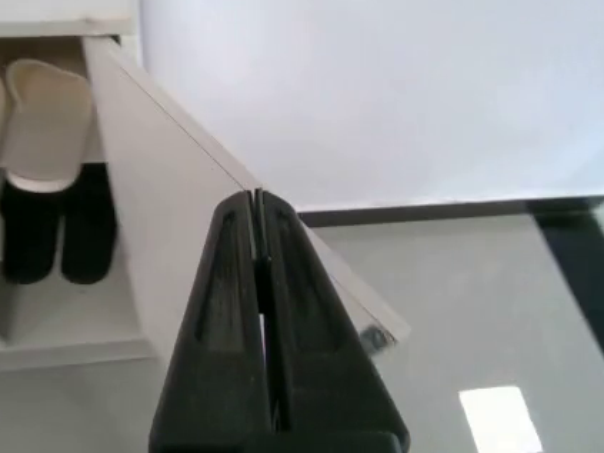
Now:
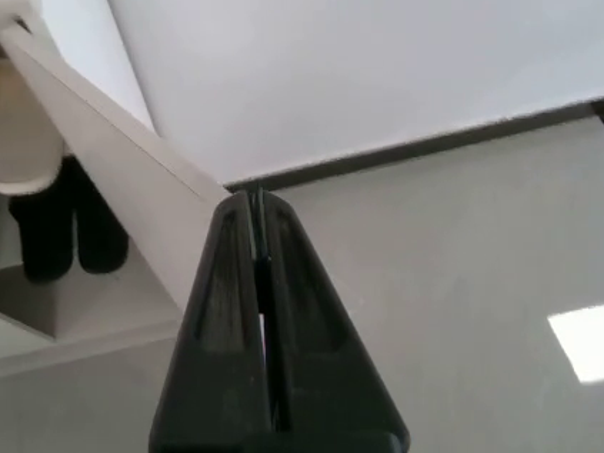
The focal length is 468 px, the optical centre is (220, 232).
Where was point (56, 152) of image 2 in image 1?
[77, 157]
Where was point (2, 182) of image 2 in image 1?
[20, 176]
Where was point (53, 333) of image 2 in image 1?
[7, 337]
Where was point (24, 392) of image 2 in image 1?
out of view
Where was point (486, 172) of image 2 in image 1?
[433, 247]
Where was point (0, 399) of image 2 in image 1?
out of view
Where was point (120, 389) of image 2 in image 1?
[63, 406]
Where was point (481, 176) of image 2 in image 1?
[429, 250]
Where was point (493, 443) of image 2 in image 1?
out of view
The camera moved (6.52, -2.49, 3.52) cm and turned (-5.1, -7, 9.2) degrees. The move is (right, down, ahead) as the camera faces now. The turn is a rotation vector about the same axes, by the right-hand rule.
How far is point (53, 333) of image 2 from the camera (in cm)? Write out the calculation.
In image 1: (7, 337)
Lens distortion: small
With the camera's turn undone = (7, 337) rotated by (5.1, 7, -9.2) degrees = (90, 317)
Parallax in x = 90 - 53 = 37 px
Pixels from centre = 90 - 220 = -130 px
Depth = (focal length · move right - pixels from centre · move ahead) / parallax = (468 · 6.52 - (-130) · 3.52) / 37 = (3051.36 - (-457.6)) / 37 = 3508.96 / 37 = 94.8 cm
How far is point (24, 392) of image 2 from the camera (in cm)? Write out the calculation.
In image 1: out of view, so can't triangulate
Depth by eye ≈ 105.0 cm
